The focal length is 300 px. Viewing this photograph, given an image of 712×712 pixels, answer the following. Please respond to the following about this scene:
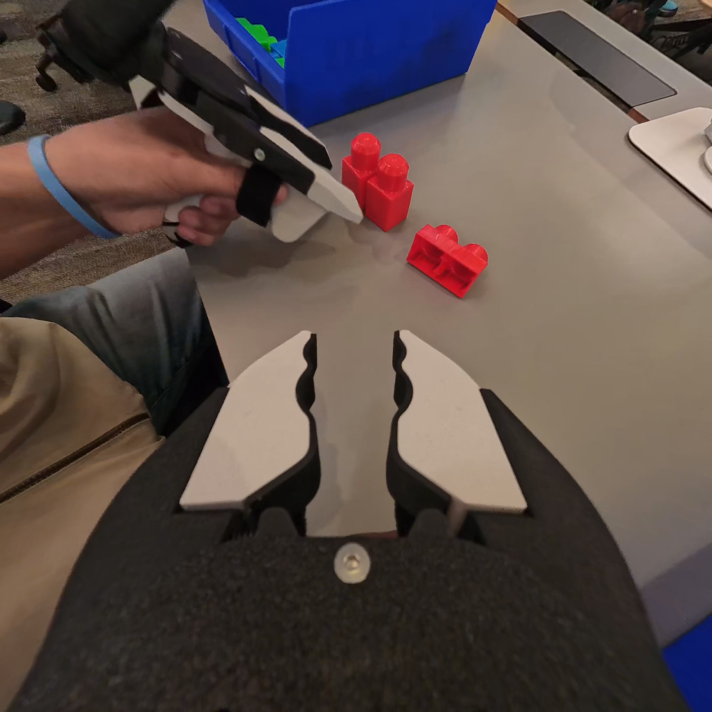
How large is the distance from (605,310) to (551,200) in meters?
0.14

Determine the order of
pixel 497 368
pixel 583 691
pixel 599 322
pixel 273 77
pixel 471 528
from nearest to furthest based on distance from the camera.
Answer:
1. pixel 583 691
2. pixel 471 528
3. pixel 497 368
4. pixel 599 322
5. pixel 273 77

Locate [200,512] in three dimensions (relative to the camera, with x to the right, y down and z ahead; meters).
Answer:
(-0.032, 0.032, 0.060)

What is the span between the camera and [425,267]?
278 mm

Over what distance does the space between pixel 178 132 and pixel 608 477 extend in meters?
0.38

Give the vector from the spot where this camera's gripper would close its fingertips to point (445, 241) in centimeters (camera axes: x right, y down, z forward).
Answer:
(7.7, -8.8, 11.1)

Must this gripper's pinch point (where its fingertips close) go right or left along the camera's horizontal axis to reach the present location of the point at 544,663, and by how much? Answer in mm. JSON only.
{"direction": "right", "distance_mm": 25}

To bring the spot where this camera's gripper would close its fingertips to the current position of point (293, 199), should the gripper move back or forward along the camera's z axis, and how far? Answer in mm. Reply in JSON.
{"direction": "forward", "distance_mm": 75}

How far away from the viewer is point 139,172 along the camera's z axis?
0.19m

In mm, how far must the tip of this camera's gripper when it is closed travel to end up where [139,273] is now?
451

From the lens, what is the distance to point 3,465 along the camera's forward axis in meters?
0.23

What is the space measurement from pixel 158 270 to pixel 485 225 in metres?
0.45

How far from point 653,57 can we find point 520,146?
0.35 m

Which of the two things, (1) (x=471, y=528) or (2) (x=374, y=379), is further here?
(2) (x=374, y=379)

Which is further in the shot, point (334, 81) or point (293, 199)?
point (334, 81)

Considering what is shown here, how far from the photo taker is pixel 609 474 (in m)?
0.22

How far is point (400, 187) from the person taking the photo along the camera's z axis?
26.4 centimetres

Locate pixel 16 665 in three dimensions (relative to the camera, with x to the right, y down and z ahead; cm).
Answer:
(-21.8, 19.9, 19.2)

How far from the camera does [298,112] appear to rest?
1.086 ft

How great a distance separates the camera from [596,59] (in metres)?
0.45

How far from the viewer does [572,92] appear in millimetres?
413

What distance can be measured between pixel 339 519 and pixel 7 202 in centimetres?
29.2

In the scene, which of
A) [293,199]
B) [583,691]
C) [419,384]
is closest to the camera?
[583,691]

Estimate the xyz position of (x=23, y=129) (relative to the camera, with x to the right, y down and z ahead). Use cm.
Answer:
(-153.9, -104.6, 138.3)

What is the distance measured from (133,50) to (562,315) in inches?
13.64

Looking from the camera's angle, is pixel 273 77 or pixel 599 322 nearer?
pixel 599 322

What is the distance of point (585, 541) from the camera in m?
0.06
